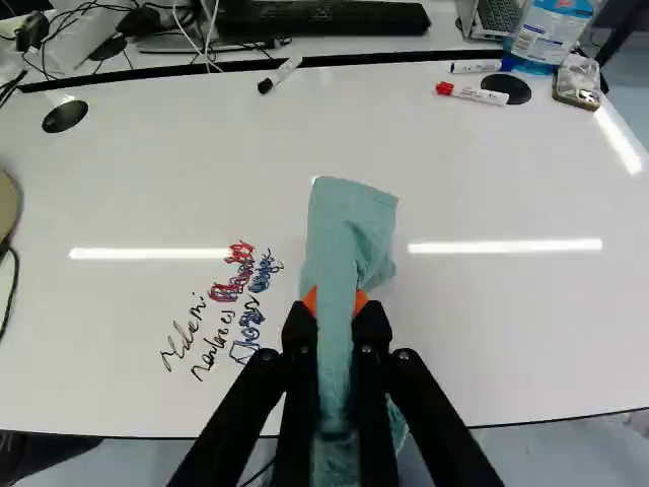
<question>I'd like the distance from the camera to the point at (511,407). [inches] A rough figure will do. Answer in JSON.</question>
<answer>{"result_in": 9}</answer>
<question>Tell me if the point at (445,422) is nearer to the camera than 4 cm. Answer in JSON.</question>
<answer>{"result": false}</answer>
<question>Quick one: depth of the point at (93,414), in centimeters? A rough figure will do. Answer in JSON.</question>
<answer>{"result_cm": 24}</answer>
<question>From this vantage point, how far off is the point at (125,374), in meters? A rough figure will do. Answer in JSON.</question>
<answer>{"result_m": 0.26}</answer>
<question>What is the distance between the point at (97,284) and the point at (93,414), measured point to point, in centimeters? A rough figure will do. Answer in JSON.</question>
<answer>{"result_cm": 15}</answer>
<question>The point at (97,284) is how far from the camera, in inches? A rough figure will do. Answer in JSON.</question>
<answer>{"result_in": 12}</answer>
